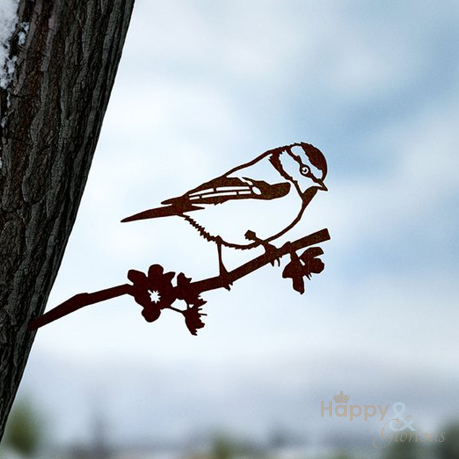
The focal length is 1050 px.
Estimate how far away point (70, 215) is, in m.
0.713
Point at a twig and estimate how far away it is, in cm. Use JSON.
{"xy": [191, 286], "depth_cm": 71.5}
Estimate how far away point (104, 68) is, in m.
0.703
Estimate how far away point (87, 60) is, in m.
0.683
